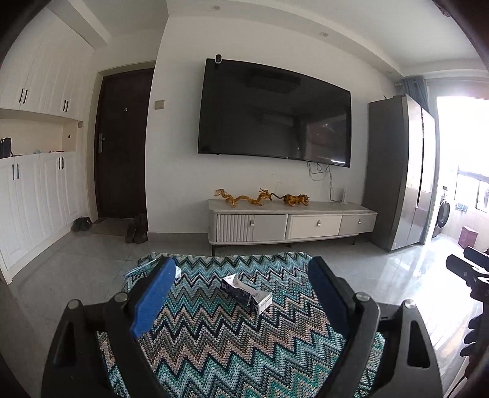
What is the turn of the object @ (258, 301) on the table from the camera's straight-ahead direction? roughly 51°
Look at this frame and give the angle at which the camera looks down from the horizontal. roughly 13°
